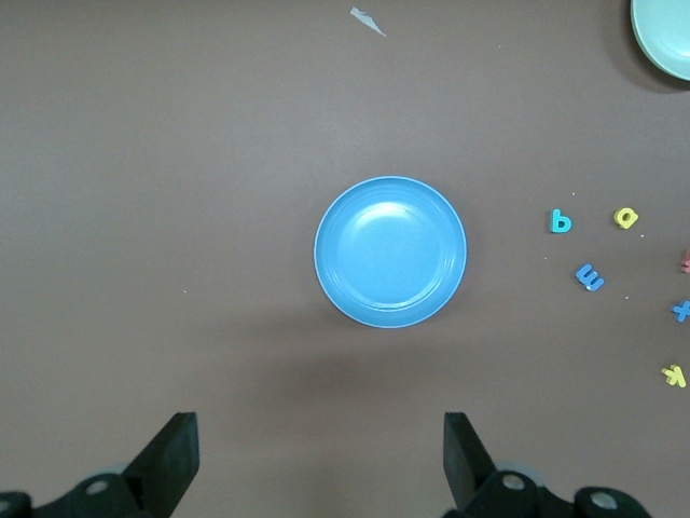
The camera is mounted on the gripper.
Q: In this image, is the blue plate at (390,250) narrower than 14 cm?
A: No
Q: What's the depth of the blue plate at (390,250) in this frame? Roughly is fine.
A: The depth is 56 cm.
